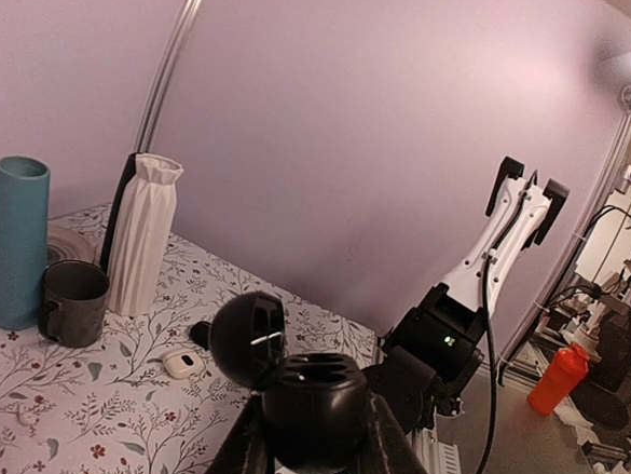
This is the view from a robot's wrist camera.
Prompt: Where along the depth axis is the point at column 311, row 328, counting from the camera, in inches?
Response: 27.4

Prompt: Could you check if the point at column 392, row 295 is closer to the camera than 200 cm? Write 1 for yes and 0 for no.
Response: 1

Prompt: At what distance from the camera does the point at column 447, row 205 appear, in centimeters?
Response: 72.8

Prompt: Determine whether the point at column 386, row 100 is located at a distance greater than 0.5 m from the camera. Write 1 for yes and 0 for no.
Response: 1

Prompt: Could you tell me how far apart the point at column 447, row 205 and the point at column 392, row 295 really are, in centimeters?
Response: 23.1

